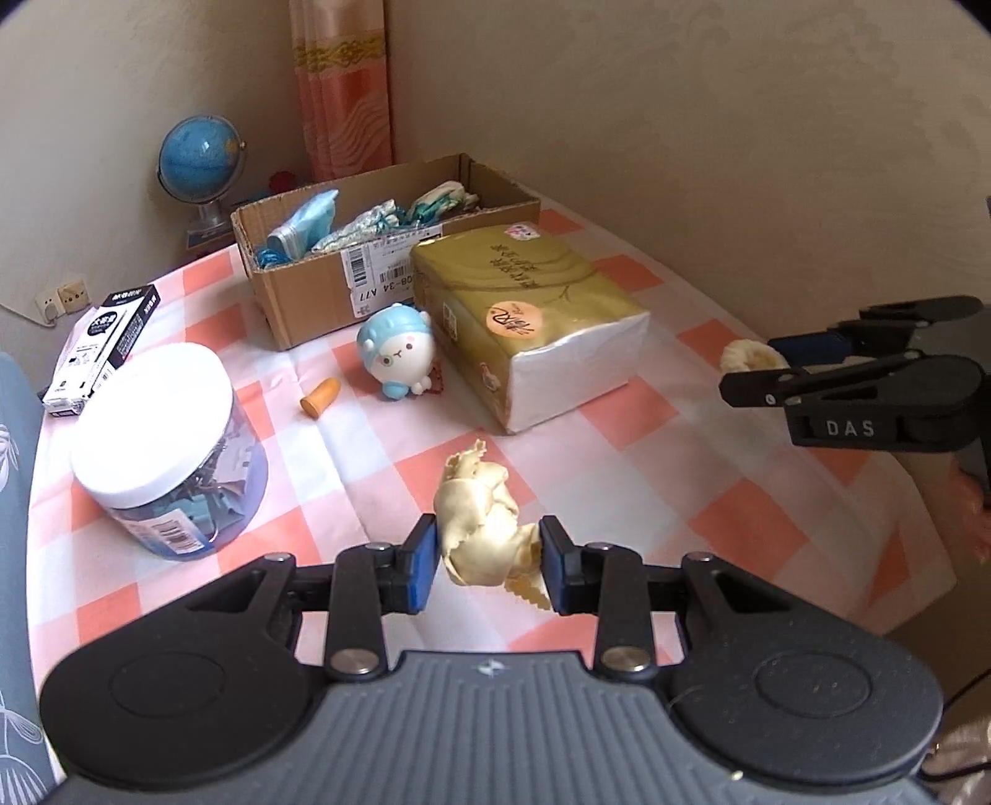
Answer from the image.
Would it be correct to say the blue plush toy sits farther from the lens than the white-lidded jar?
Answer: Yes.
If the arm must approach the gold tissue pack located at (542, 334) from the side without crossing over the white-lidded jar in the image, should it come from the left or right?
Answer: Right.
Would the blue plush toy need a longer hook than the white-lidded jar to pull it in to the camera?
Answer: Yes.
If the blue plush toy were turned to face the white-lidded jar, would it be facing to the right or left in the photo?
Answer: Left.
